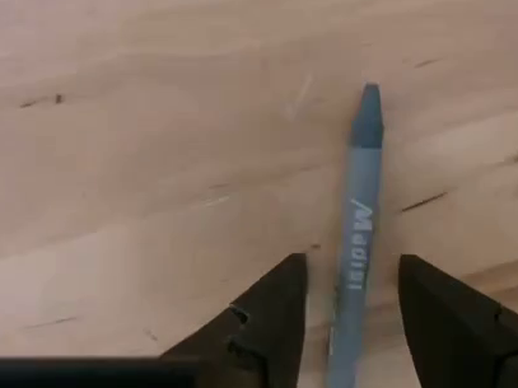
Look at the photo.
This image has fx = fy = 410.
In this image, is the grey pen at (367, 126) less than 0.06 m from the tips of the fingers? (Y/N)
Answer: Y
